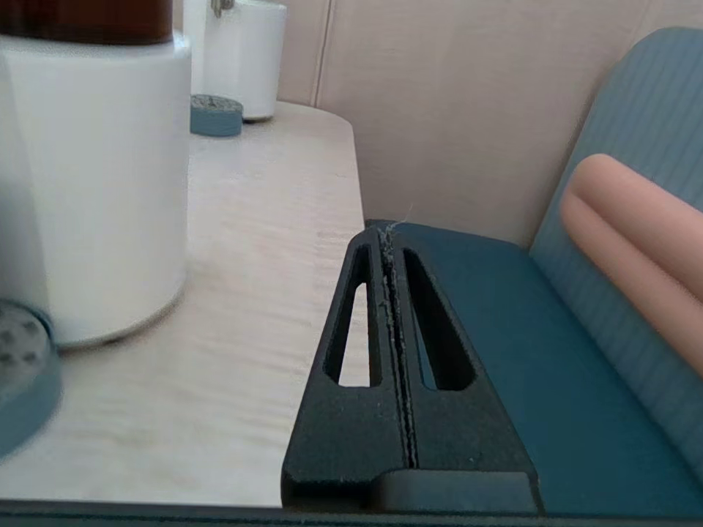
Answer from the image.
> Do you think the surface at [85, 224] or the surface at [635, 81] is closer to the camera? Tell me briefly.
It's the surface at [85, 224].
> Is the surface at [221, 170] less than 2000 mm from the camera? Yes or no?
yes
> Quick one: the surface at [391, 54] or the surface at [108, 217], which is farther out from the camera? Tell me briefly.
The surface at [391, 54], by depth.
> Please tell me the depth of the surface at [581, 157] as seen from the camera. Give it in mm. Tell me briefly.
Maybe 1289 mm.
